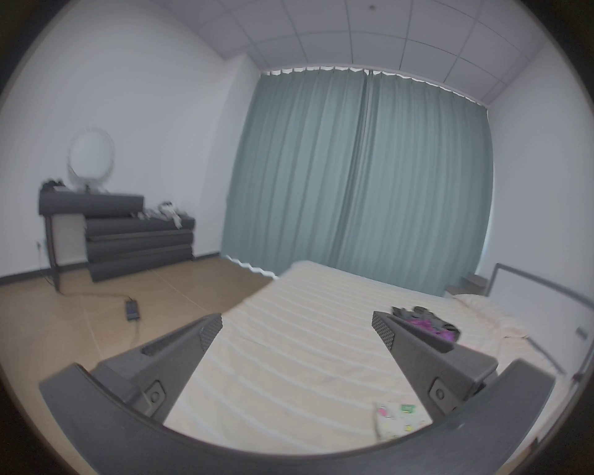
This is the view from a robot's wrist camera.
Question: Depth of the spot at 234,161 from the viewer? Roughly is fine. Reply in plain English.
Answer: It's 7 ft away.

Question: the depth at the spot at 239,193? Roughly is fine. Reply in plain English.
Answer: The spot at 239,193 sits about 7 ft away.

Question: What's the distance to the spot at 176,249 from the camera position? Roughly is fine. Reply in plain English.
Answer: Around 5 ft.

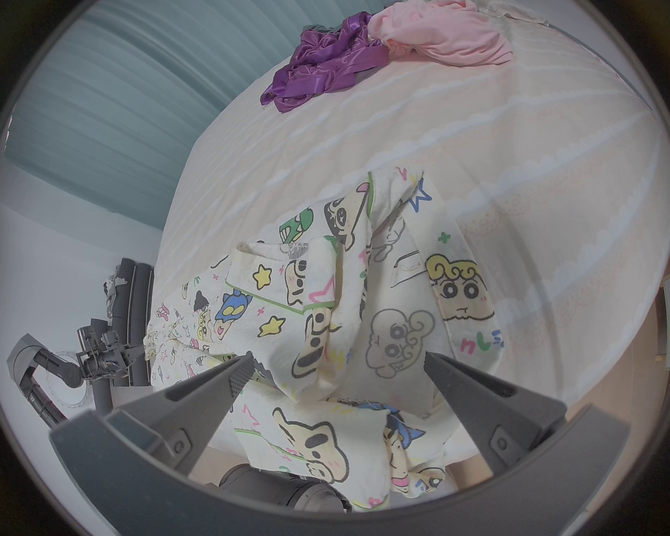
Question: Depth of the spot at 258,148 from the viewer? Roughly is fine. Reply in plain English.
Answer: It's 1 ft away.

